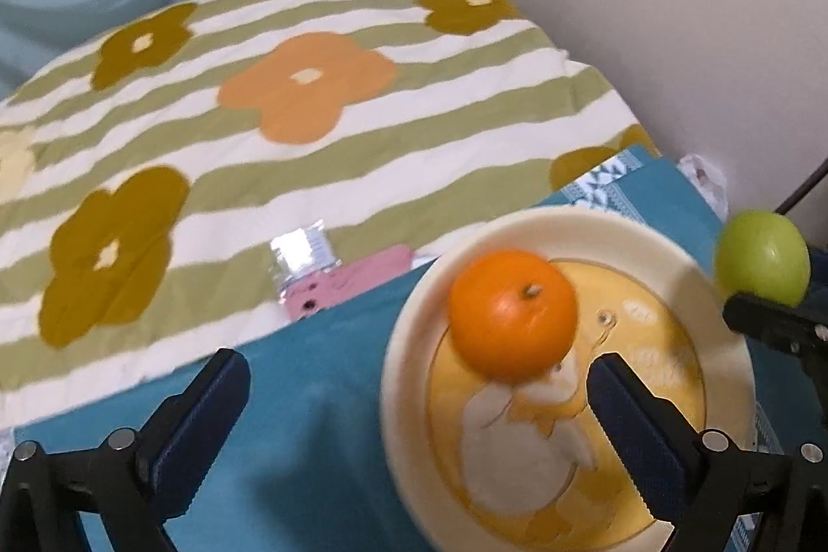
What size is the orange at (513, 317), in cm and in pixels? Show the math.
Physical size ≈ 5.9 cm
Edge pixels: (509, 249), (517, 383)
Size in the image = √((517 - 509)² + (383 - 249)²) = 134 px
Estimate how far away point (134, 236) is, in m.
0.427
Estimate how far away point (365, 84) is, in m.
0.603
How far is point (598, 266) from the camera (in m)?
0.222
